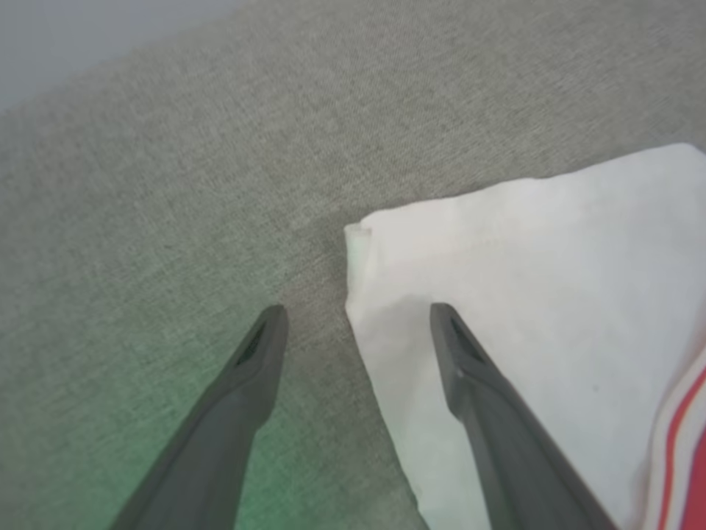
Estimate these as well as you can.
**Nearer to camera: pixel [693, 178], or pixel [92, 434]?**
pixel [92, 434]

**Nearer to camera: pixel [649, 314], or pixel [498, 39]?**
pixel [649, 314]

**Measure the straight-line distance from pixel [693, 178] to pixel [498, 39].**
about 0.112 meters

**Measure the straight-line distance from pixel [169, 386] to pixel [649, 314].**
about 0.185 meters

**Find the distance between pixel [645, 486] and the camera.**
about 0.129 meters

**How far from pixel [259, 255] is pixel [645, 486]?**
about 0.171 meters

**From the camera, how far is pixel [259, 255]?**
about 0.136 meters

